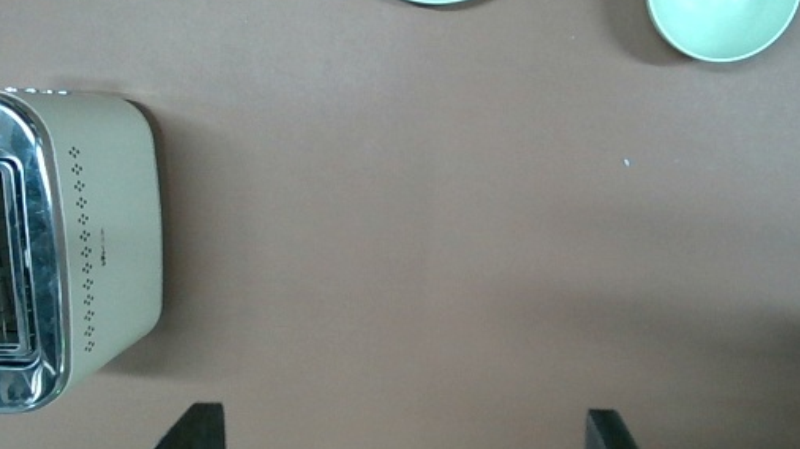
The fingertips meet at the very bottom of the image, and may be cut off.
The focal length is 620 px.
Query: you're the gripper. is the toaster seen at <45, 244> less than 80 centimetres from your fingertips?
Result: Yes.
